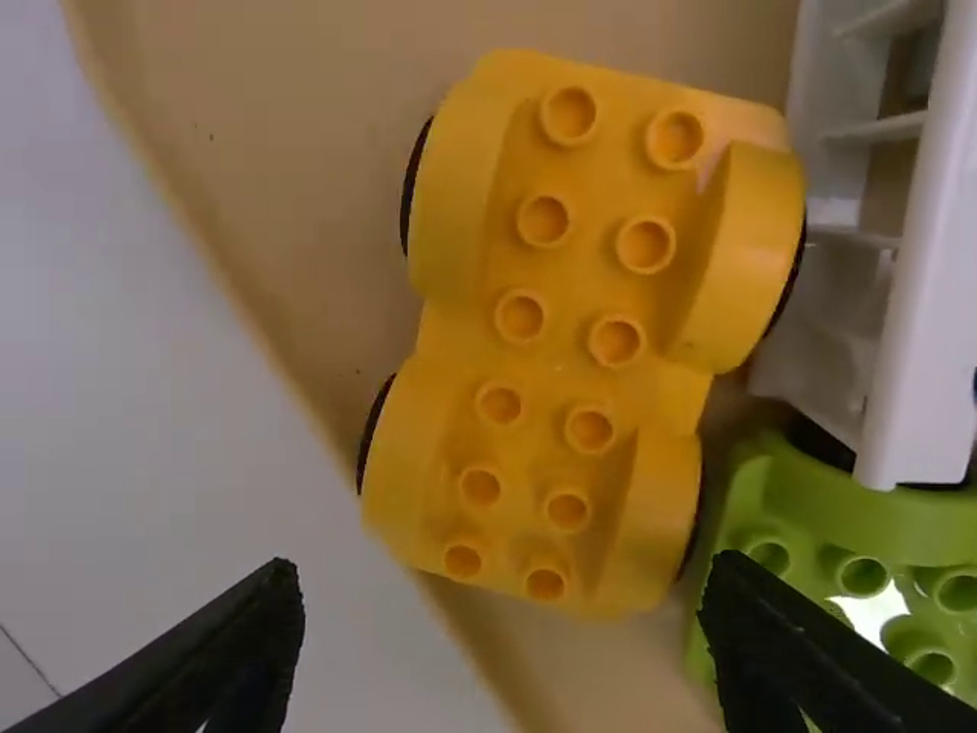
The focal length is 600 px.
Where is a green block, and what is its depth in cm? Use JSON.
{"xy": [887, 561], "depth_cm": 9.5}
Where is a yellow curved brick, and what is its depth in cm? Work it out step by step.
Location: (605, 217)
Endpoints: (511, 593), (640, 78)
Span in the image = √((640 − 511)² + (593 − 78)²) = 531 px
True span ≈ 8.8 cm
Depth = focal length × true span ÷ span in the image = 600 × 8.8 ÷ 531 = 9.9 cm
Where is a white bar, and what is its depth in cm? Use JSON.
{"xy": [904, 125], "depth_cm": 7.8}
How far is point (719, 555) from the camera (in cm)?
9.0
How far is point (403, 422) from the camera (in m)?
0.103
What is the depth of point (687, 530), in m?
0.098
